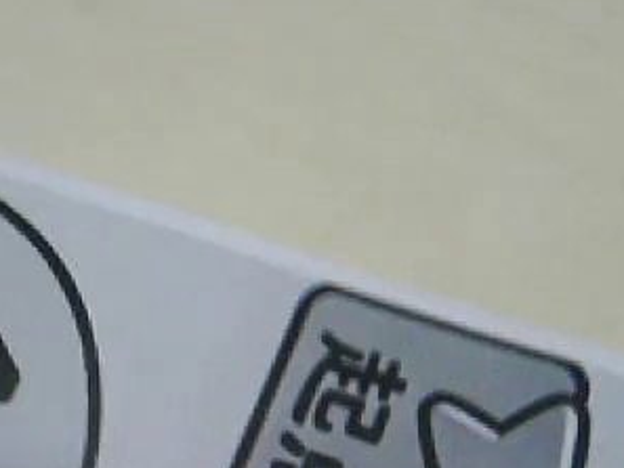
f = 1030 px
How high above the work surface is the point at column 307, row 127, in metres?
The point at column 307, row 127 is 0.000 m above the work surface.
